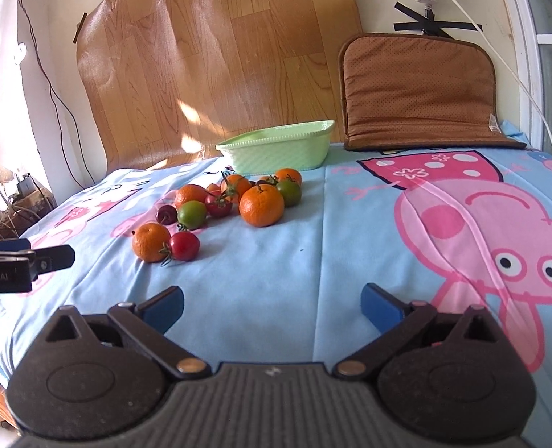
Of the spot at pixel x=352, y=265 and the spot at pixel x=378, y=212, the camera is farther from the spot at pixel x=378, y=212.
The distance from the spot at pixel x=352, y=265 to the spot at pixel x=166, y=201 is 28.6 cm.
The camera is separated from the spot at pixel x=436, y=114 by 48.0 cm.
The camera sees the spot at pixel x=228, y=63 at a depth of 51.6 cm.
